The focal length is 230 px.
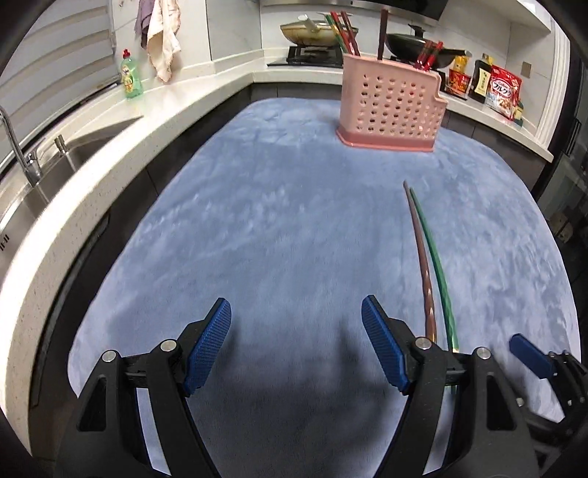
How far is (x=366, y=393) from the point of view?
125 millimetres

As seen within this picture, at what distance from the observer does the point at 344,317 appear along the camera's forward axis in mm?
162

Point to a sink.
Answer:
(54, 179)

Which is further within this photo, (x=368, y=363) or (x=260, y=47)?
(x=260, y=47)

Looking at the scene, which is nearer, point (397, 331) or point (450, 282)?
point (397, 331)

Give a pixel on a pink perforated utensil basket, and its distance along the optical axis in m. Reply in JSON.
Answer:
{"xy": [390, 107], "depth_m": 0.272}

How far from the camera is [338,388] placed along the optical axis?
129 mm

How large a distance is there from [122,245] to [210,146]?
8.19 inches

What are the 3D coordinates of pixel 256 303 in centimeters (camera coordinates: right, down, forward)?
(-3.0, 5.0, 16.9)

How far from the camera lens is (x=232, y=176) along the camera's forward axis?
0.272 meters

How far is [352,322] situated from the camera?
16.0 cm

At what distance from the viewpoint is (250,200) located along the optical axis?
24.3cm

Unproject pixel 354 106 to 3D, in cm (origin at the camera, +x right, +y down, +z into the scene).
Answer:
(8.6, -19.0, 27.9)

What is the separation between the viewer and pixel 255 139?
0.335 meters

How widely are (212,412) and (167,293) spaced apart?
10.7cm

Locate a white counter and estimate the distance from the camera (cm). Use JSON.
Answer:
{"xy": [110, 147], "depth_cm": 25.3}

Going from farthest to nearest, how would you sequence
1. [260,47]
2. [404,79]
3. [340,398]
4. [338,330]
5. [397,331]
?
[260,47]
[404,79]
[338,330]
[340,398]
[397,331]

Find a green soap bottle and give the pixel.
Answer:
(131, 75)

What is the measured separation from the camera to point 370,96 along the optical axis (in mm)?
262

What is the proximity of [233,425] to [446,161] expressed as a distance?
46.1 cm

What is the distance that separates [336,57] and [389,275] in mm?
940
